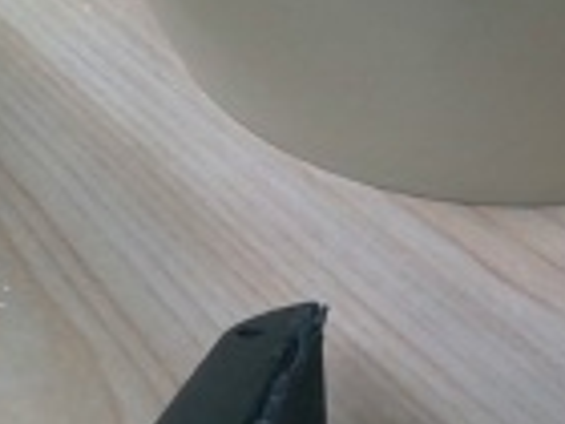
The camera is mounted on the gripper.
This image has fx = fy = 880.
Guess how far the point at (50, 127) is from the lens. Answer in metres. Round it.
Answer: 0.15 meters.
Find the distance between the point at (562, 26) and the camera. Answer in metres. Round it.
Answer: 0.10 meters.
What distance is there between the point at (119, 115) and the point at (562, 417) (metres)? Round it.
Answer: 0.09 meters.
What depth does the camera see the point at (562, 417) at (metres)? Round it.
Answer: 0.10 meters.
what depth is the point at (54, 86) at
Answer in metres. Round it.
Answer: 0.16 meters.
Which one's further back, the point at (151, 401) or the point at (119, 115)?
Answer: The point at (119, 115).
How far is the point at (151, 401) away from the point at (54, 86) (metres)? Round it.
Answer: 0.06 meters.
